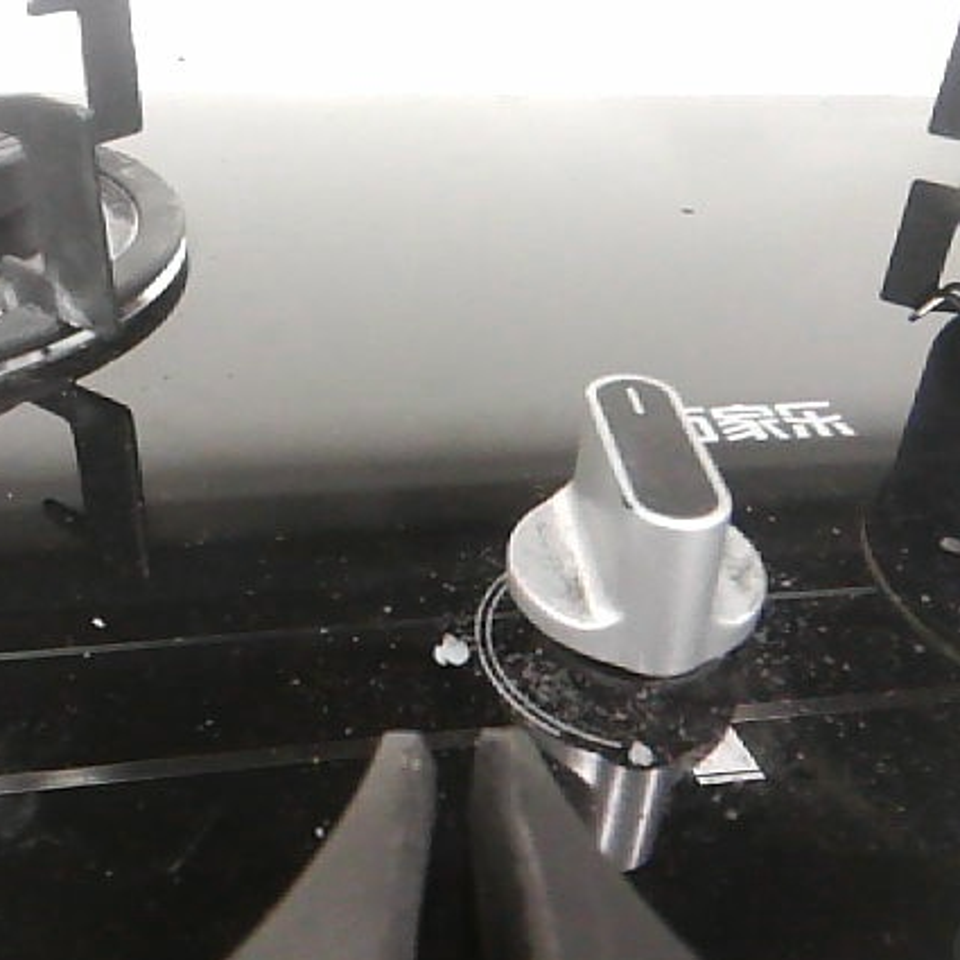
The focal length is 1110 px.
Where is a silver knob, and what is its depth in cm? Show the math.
Position in the image: (629, 565)
Edges: (594, 655), (702, 446)
Size in the image = √((702 - 594)² + (655 - 446)²) = 235 px
Real size ≈ 3.8 cm
Distance from the camera = focal length · real size / size in the image = 1110 · 3.8 / 235 = 17.9 cm
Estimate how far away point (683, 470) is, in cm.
17.3
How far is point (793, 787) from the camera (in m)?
0.179
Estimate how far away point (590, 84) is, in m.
0.587
